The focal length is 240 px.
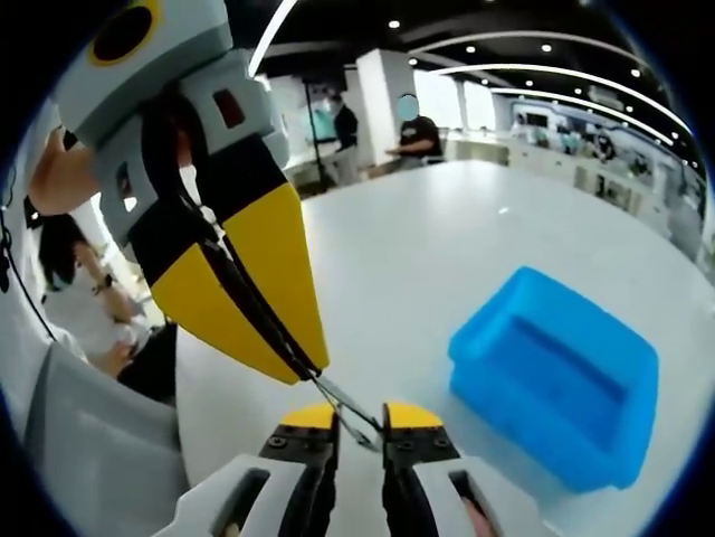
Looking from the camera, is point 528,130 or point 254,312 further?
point 528,130

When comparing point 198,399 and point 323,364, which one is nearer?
point 323,364

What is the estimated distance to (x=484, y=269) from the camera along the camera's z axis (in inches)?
10.63

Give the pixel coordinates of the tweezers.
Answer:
(345,411)

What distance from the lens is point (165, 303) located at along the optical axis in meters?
0.049

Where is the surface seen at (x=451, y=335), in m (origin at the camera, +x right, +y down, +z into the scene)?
(0.083, 0.044, 0.203)

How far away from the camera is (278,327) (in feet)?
0.200

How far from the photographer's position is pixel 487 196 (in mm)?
481

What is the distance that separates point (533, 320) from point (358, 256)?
0.783 feet

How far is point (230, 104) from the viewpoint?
0.050 metres

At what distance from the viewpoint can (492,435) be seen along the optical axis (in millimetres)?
123

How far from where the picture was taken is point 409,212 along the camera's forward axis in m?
0.443

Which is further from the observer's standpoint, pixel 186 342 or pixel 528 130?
pixel 528 130

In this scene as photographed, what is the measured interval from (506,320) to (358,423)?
15.6cm

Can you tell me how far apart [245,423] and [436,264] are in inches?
10.77

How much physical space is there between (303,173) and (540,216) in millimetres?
2172

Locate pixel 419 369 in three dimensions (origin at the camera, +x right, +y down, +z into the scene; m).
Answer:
(0.048, 0.067, 0.181)

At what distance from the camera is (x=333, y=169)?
73.44 inches
